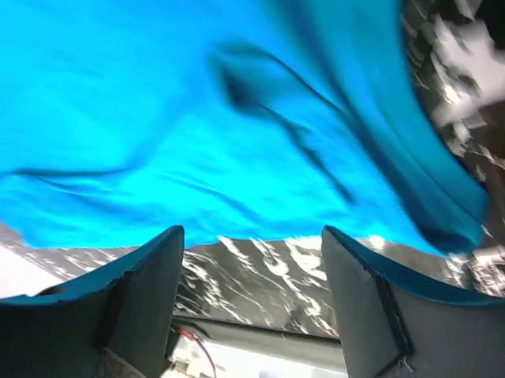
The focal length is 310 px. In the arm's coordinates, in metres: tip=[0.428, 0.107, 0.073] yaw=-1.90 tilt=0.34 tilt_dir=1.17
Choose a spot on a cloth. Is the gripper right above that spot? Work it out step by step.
Cloth: pixel (267, 120)
Where the gripper would land: (286, 150)
Gap right in the picture ≈ -0.013 m
Gap up in the picture ≈ 0.020 m
Picture right, in the arm's axes = (cos(yaw), sin(yaw)) = (cos(-1.90), sin(-1.90)) = (-0.323, -0.946)
Picture up, in the arm's axes = (-sin(yaw), cos(yaw)) = (0.946, -0.323)
Move = gap right × picture right + gap up × picture up = -0.013 × (-0.323, -0.946) + 0.020 × (0.946, -0.323) = (0.023, 0.006) m
New position = tip + move = (0.428, 0.107) + (0.023, 0.006) = (0.451, 0.113) m
Length of the move = √(0.023² + 0.006²) = 0.024 m
Lined up (within 0.02 m)? 0.024 ≥ 0.02, so no
